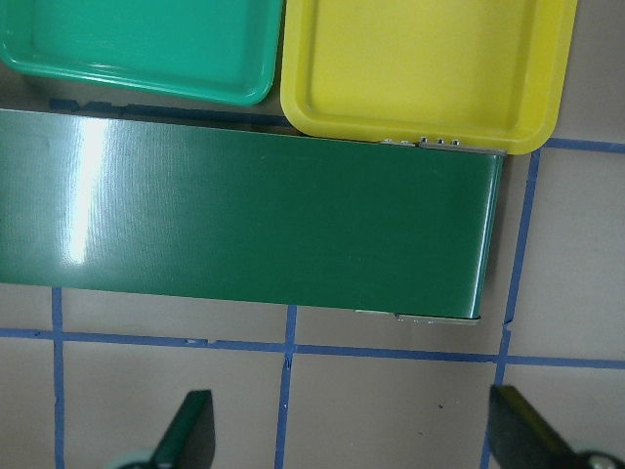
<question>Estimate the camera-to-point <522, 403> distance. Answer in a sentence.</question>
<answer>Point <522, 403> appears at a camera distance of 13.0 cm.</answer>
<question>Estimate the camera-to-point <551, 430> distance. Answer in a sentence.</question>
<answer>Point <551, 430> appears at a camera distance of 11.6 cm.</answer>
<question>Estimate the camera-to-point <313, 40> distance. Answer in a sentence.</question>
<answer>Point <313, 40> appears at a camera distance of 43.3 cm.</answer>
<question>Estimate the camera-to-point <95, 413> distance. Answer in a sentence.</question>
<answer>Point <95, 413> appears at a camera distance of 49.8 cm.</answer>
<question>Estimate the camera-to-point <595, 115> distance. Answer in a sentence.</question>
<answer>Point <595, 115> appears at a camera distance of 46.0 cm.</answer>
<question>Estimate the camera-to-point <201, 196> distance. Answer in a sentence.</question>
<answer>Point <201, 196> appears at a camera distance of 39.0 cm.</answer>
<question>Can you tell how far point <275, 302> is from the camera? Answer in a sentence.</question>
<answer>Point <275, 302> lies at roughly 40.7 cm from the camera.</answer>
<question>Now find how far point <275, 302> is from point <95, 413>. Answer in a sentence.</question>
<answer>Measured point to point, point <95, 413> and point <275, 302> are 26.4 cm apart.</answer>
